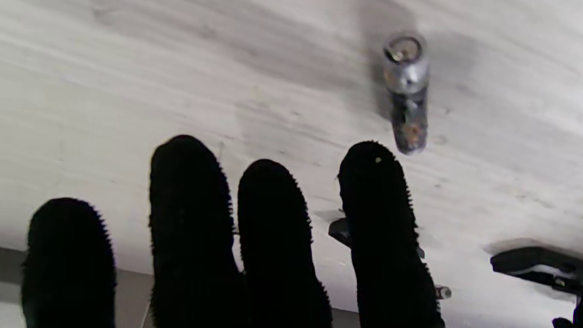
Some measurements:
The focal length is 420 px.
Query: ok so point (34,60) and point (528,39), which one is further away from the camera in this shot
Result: point (34,60)
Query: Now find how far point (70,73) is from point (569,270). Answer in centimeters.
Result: 25.6
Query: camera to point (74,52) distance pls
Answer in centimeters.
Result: 12.8
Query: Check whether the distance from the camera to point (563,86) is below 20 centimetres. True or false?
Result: True.
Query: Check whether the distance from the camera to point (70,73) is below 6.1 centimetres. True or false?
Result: False.
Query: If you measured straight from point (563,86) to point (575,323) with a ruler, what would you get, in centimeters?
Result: 24.8
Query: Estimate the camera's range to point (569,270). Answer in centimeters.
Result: 22.1
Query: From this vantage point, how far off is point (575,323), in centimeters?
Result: 26.9
